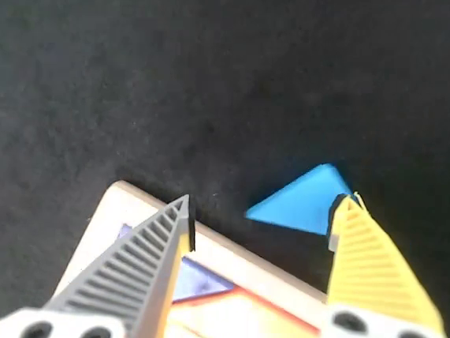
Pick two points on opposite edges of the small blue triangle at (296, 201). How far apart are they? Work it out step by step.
Real size ≈ 2.2 cm
Endpoints: (286, 184), (317, 234)
Size in pixels = √((317 − 286)² + (234 − 184)²) = 59 px
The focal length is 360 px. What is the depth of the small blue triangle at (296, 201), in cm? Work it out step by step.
Distance from the camera = focal length × real size / size in pixels = 360 × 2.2 / 59 = 13.4 cm
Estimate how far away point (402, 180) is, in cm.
13.0
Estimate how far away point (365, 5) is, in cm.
11.8
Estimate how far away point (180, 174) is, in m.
0.137
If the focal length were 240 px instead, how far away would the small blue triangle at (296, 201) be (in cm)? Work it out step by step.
Distance from the camera = focal length × real size / size in pixels = 240 × 2.2 / 59 = 8.9 cm
